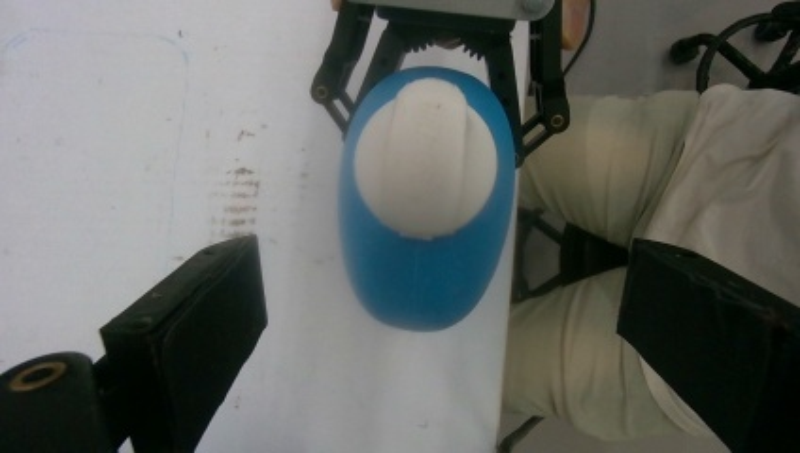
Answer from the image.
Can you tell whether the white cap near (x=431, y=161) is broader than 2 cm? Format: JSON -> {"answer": true}
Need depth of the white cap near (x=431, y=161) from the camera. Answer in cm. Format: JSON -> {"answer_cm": 9.8}
